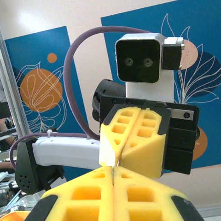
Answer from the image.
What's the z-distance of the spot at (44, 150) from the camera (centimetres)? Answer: 35.5 centimetres, roughly.
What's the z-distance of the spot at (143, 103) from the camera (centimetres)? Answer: 18.0 centimetres, roughly.
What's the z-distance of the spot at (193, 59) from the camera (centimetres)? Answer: 63.4 centimetres, roughly.
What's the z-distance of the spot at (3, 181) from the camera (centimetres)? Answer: 117.3 centimetres, roughly.
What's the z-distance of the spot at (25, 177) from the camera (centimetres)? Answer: 37.0 centimetres, roughly.
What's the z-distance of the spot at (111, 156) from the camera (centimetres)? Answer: 11.7 centimetres, roughly.
